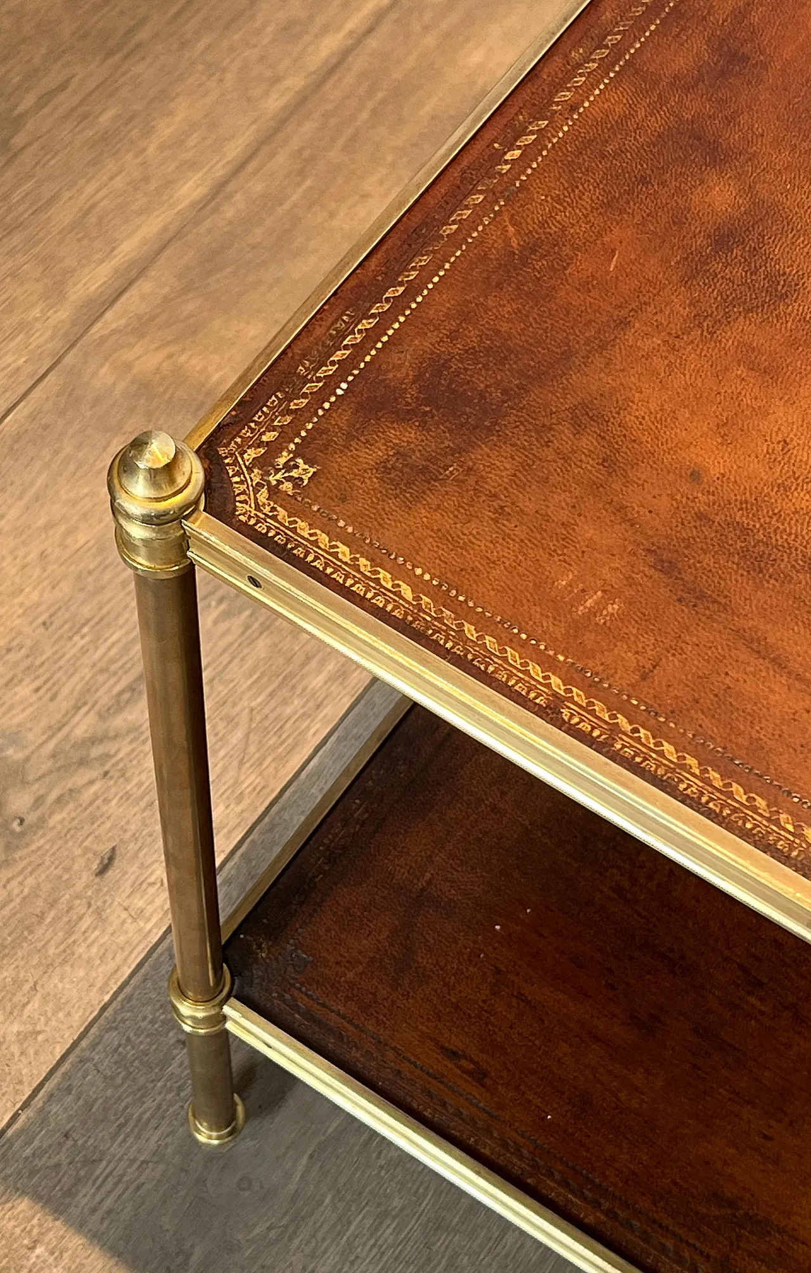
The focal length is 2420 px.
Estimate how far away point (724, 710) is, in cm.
90.1
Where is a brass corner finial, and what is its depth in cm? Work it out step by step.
Pixel: (154, 500)
Endpoints: (152, 574), (157, 429)
Size in pixels = √((157 - 152)² + (574 - 429)²) = 145 px
Physical size ≈ 5.4 cm
Distance from the camera = focal length × physical size / size in pixels = 2420 × 5.4 / 145 = 90.1 cm
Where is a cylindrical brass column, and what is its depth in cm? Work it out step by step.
Pixel: (180, 752)
Endpoints: (149, 432), (215, 1139)
Size in pixels = √((215 - 149)² + (1139 - 432)²) = 710 px
Physical size ≈ 29.0 cm
Distance from the camera = focal length × physical size / size in pixels = 2420 × 29.0 / 710 = 98.8 cm
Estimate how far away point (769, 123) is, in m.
1.02
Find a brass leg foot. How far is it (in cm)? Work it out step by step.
Pixel: (209, 1064)
Endpoints: (176, 970), (220, 1143)
Size in pixels = √((220 - 176)² + (1143 - 970)²) = 179 px
Physical size ≈ 8.9 cm
Distance from the camera = focal length × physical size / size in pixels = 2420 × 8.9 / 179 = 120.3 cm
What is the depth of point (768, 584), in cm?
92.6
